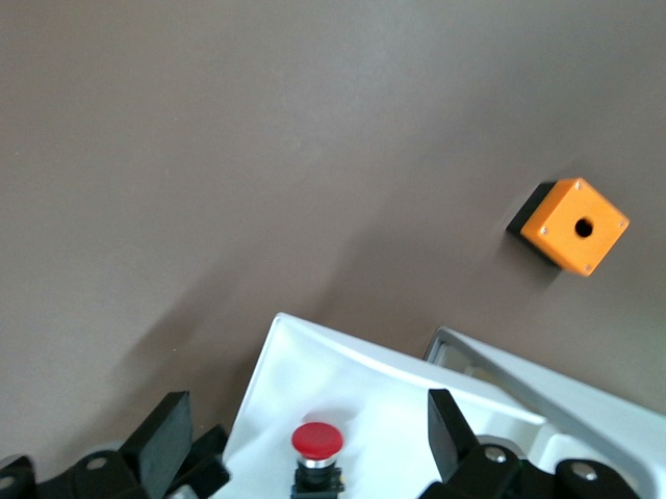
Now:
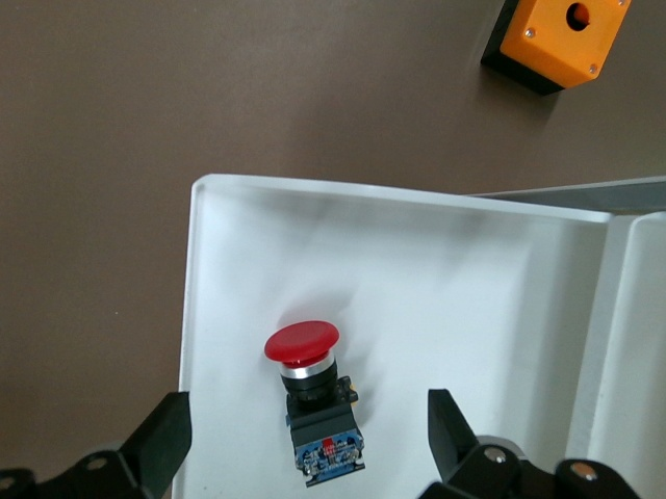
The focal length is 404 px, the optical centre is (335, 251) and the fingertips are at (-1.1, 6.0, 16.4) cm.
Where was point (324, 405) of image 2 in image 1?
[320, 488]
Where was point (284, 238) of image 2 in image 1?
[326, 365]
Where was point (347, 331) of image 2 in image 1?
[348, 435]
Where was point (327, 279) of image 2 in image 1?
[345, 397]
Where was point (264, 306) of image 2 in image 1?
[297, 404]
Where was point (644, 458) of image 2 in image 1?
out of view
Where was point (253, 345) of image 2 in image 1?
[282, 428]
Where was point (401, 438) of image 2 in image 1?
out of view
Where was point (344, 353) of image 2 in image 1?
[342, 451]
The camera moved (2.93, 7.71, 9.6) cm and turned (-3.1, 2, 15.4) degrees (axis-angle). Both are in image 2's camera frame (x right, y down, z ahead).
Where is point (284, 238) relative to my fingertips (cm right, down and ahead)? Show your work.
In image 1: (326, 365)
Lens distortion: small
With the camera's turn undone = (326, 365) rotated by (3.1, -2, -15.4) degrees = (340, 342)
Shift in y = 342 - 238 = 104 px
Pixels from centre = 342 - 251 = 91 px
Depth = (focal length · move down - pixels from centre · move ahead) / shift = (404 · 7.71 - 91 · 9.6) / 104 = (3114.84 - 873.6) / 104 = 2241.24 / 104 = 21.6 cm
Right of the camera = (x - centre x) · depth / focal length = (284 - 335) · 21.6 / 404 = -2.7 cm
Down from the camera = (y - centre y) · depth / focal length = (238 - 251) · 21.6 / 404 = -0.7 cm
From the fingertips = (right, down, depth) - fingertips = (-2.7, -0.7, 21.6) - (-1.1, 6.0, 16.4) = (-1.6, -6.7, 5.2) cm
Between the fingers? no
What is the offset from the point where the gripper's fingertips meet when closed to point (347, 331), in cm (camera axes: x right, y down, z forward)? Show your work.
In image 1: (348, 435)
Lens distortion: small
With the camera's turn undone = (348, 435) rotated by (3.1, -2, -15.4) degrees = (378, 401)
Shift in y = 401 - 331 = 70 px
Pixels from centre = 401 - 251 = 150 px
Depth = (focal length · move down - pixels from centre · move ahead) / shift = (404 · 7.71 - 150 · 9.6) / 70 = (3114.84 - 1440) / 70 = 1674.84 / 70 = 23.9 cm
Right of the camera = (x - centre x) · depth / focal length = (347 - 335) · 23.9 / 404 = 0.7 cm
Down from the camera = (y - centre y) · depth / focal length = (331 - 251) · 23.9 / 404 = 4.7 cm
From the fingertips = (right, down, depth) - fingertips = (0.7, 4.7, 23.9) - (-1.1, 6.0, 16.4) = (1.8, -1.3, 7.5) cm
Between the fingers? no
